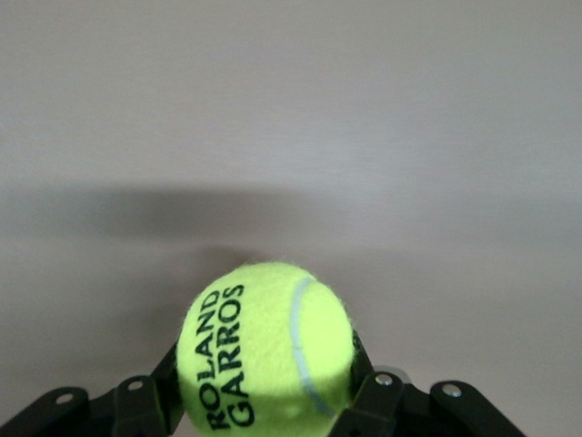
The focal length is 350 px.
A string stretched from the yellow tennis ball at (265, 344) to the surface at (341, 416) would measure 1.2 inches.
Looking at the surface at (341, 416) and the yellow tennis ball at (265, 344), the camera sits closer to the surface at (341, 416).
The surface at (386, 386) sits 4.3 inches from the camera.
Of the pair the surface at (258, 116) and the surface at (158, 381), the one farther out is the surface at (258, 116).
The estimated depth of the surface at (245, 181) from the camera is 8.4 inches.
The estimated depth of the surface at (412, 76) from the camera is 8.5 inches.
